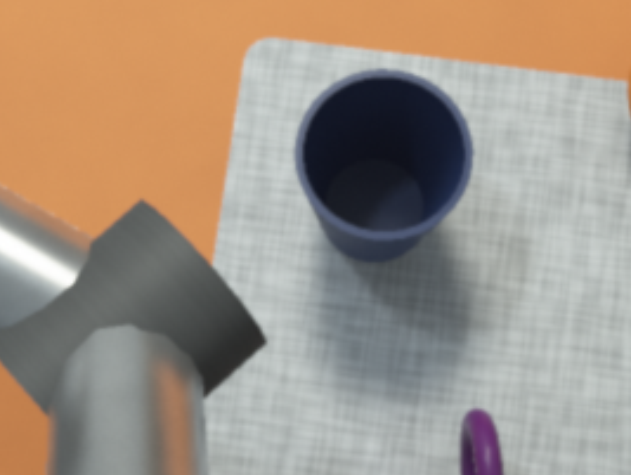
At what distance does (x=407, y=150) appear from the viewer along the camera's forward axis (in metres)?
0.68

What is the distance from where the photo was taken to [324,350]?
0.69m

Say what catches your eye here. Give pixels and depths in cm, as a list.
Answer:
- cup [381, 161]: 70.0 cm

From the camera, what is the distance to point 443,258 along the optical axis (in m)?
0.69

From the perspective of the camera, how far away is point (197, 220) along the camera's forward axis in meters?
0.70

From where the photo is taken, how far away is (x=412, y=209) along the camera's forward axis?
696 mm
